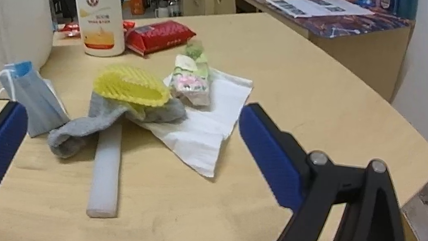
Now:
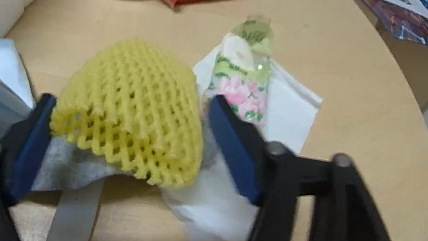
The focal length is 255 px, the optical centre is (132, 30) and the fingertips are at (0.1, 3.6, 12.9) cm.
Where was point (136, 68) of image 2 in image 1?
[130, 67]
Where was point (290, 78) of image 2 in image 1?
[227, 75]
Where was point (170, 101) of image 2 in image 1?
[150, 76]
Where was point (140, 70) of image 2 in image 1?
[132, 68]
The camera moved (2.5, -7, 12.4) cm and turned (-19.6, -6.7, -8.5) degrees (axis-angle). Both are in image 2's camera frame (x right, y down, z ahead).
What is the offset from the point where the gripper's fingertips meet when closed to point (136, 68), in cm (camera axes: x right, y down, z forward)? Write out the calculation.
Same point in image 1: (130, 67)
Lens distortion: small
With the camera's turn undone = (130, 67) rotated by (19.6, 6.7, 8.5) degrees = (161, -19)
Parallax in y = -19 − 68 = -87 px
Pixels from centre = -19 − 30 = -49 px
Depth = (focal length × move down − pixels from centre × move ahead) ÷ parallax = (255 × (-7) − (-49) × 12.4) ÷ (-87) = (-1785 − (-607.6)) ÷ (-87) = -1177.4 ÷ (-87) = 13.5 cm
Right of the camera = (x − centre x) × depth ÷ focal length = (136 − 132) × 13.5 ÷ 255 = 0.2 cm
Down from the camera = (y − centre y) × depth ÷ focal length = (68 − 30) × 13.5 ÷ 255 = 2.0 cm
Offset = (right, down, depth) − fingertips = (0.2, 2.0, 13.5) − (0.1, 3.6, 12.9) = (0.1, -1.6, 0.6) cm
If I closed now, would that point be between the fingertips? maybe
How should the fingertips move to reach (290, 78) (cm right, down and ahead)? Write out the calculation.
Same point in image 1: (227, 75)
Lens distortion: large, but it has little effect on this depth
With the camera's turn undone = (227, 75) rotated by (19.6, 6.7, 8.5) degrees = (260, 4)
Parallax in y = 4 − 78 = -74 px
Pixels from centre = 4 − 30 = -26 px
Depth = (focal length × move down − pixels from centre × move ahead) ÷ parallax = (255 × (-7) − (-26) × 12.4) ÷ (-74) = (-1785 − (-322.4)) ÷ (-74) = -1462.6 ÷ (-74) = 19.8 cm
Right of the camera ≈ 14.5 cm
Down from the camera ≈ 4.3 cm
Offset = (right, down, depth) − fingertips = (14.5, 4.3, 19.8) − (0.1, 3.6, 12.9) = (14.4, 0.7, 6.9) cm
If I closed now, would that point be between the fingertips? no
